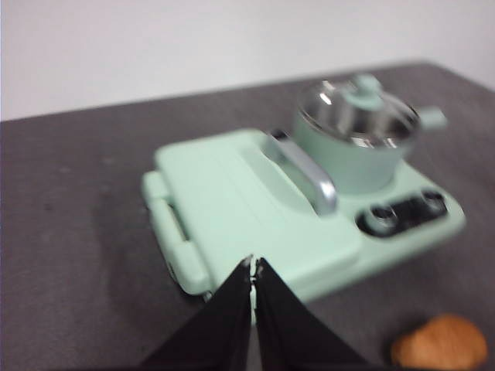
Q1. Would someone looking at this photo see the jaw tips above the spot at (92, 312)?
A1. Yes.

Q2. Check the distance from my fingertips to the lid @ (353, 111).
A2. 0.384 m away.

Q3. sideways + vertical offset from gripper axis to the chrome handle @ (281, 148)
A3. Move the gripper 0.033 m to the right and 0.036 m down.

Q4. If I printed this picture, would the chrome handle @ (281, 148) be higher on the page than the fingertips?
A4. Yes.

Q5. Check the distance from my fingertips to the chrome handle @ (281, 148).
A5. 0.315 m away.

